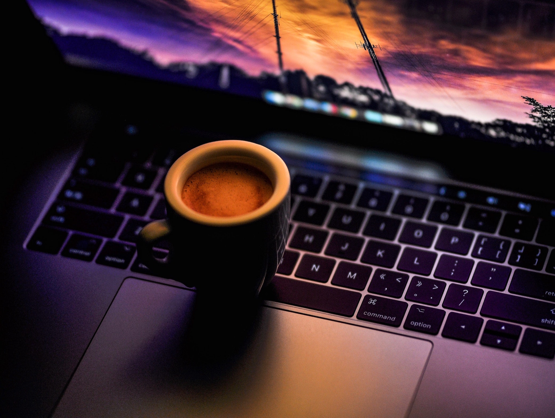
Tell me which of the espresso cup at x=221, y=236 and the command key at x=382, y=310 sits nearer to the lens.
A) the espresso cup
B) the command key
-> A)
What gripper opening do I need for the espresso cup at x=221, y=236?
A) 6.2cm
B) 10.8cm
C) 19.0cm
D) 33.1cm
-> A)
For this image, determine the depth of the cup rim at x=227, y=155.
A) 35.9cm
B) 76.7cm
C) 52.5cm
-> A)
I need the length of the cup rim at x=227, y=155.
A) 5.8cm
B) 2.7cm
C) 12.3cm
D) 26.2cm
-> A)
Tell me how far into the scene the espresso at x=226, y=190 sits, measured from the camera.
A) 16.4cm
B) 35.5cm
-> B)
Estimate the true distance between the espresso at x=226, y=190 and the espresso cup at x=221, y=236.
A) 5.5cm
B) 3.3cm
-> B)
